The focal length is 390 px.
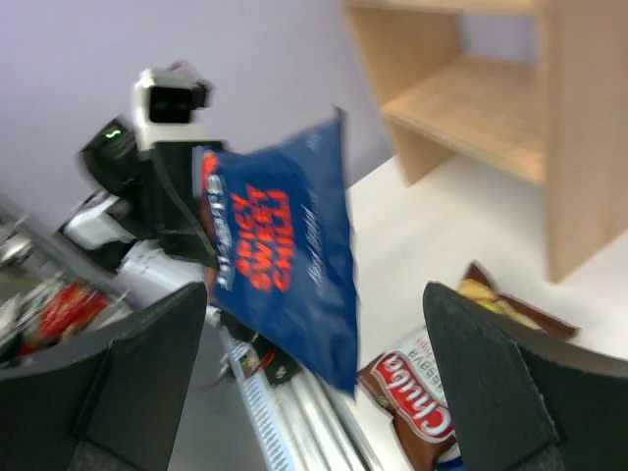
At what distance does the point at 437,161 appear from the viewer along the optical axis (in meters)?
0.884

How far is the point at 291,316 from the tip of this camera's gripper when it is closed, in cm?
6.5

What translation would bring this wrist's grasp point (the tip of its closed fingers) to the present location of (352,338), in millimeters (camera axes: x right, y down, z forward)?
(19, 28, 36)

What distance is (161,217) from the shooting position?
0.325m

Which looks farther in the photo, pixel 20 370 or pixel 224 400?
pixel 224 400

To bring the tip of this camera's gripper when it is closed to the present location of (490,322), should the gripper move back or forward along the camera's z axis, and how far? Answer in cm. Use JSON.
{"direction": "back", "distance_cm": 5.0}

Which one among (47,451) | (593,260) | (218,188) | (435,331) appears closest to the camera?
(47,451)

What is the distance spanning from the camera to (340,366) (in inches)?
7.41

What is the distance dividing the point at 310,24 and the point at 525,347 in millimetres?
836

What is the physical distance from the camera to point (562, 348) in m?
0.082

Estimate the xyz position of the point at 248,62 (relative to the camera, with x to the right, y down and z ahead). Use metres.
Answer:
(-0.139, -0.355, 0.766)

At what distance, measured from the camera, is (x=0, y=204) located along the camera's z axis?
2.336 ft

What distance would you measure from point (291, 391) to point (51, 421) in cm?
65.0

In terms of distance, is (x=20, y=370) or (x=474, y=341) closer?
(x=20, y=370)

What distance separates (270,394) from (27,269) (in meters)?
0.563

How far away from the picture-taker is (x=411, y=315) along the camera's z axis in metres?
0.670

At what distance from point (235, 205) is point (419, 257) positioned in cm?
56.5

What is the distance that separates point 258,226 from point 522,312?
45.0cm

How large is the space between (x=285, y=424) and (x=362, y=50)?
656 mm

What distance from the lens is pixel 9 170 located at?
689mm

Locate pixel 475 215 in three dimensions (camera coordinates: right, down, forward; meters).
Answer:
(0.311, -0.048, 0.755)

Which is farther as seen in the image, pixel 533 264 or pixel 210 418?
pixel 210 418

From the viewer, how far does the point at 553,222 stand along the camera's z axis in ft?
1.653

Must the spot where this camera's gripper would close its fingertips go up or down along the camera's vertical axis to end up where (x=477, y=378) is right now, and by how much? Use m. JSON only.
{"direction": "down", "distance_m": 0.017}

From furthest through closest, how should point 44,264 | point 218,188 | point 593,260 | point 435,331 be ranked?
point 44,264
point 593,260
point 218,188
point 435,331

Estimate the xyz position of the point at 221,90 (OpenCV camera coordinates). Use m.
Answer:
(-0.195, -0.301, 0.773)

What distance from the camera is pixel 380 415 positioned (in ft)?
1.905
